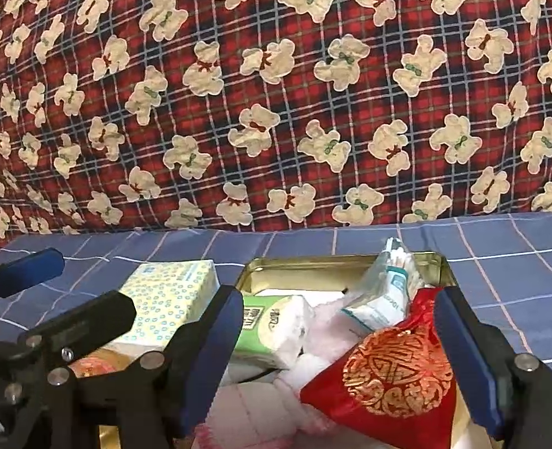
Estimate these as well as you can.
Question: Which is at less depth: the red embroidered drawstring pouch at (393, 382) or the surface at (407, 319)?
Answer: red embroidered drawstring pouch at (393, 382)

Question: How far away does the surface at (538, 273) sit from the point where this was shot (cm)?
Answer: 31.4

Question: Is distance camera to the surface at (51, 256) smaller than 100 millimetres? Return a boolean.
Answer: false

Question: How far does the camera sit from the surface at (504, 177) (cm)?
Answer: 43.3

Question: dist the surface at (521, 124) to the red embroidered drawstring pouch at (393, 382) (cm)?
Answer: 43.5

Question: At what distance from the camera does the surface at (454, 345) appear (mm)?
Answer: 88

